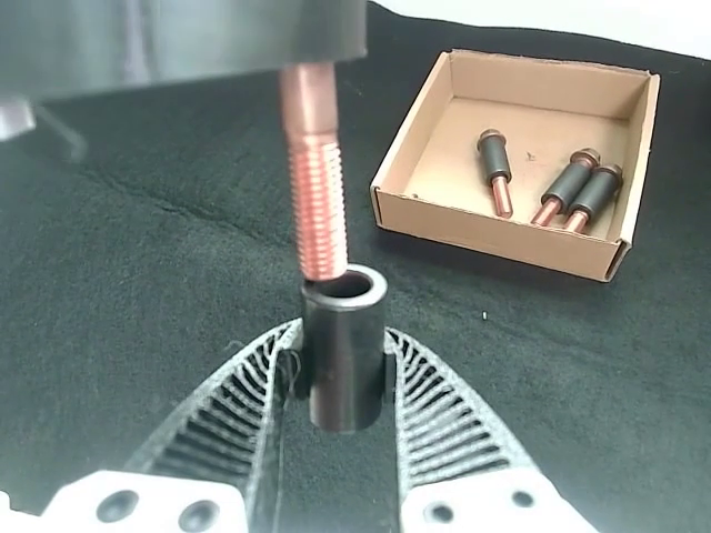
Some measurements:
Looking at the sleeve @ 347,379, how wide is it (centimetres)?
1.9 cm
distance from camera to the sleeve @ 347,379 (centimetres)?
11.9 cm
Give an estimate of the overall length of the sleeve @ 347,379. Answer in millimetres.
41 mm
